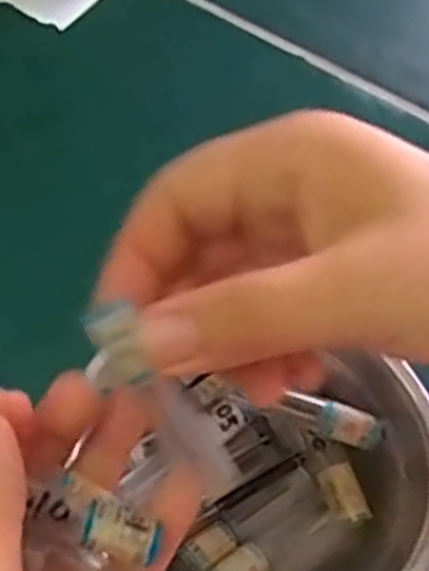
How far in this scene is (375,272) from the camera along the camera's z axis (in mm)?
191

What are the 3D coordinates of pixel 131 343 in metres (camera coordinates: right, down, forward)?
(-0.020, 0.014, 0.197)

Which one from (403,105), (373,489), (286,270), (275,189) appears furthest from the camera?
(403,105)

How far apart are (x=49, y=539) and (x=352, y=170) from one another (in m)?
0.119

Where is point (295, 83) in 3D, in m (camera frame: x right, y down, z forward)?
(0.041, -0.104, 0.445)

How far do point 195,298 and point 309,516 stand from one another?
0.503 ft

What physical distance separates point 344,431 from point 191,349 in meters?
0.126

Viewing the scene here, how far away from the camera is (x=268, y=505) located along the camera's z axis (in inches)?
12.50

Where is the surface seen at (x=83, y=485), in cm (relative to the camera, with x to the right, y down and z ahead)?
(-3.7, 5.6, 22.7)

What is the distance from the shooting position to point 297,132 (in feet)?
0.672

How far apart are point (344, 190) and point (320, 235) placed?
0.040ft

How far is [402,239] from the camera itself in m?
0.192

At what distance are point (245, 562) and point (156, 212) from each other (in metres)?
0.145

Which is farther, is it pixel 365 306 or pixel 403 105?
pixel 403 105

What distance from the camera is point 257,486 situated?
0.316 meters

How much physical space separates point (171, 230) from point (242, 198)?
0.066ft

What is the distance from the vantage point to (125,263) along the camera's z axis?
0.701 feet

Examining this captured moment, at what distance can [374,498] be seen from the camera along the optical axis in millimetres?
307

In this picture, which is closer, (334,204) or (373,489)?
(334,204)

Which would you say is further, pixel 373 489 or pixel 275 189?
pixel 373 489

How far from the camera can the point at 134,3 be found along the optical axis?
0.458m

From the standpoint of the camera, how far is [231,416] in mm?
308

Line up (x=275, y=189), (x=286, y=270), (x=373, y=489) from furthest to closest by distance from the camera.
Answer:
(x=373, y=489), (x=275, y=189), (x=286, y=270)
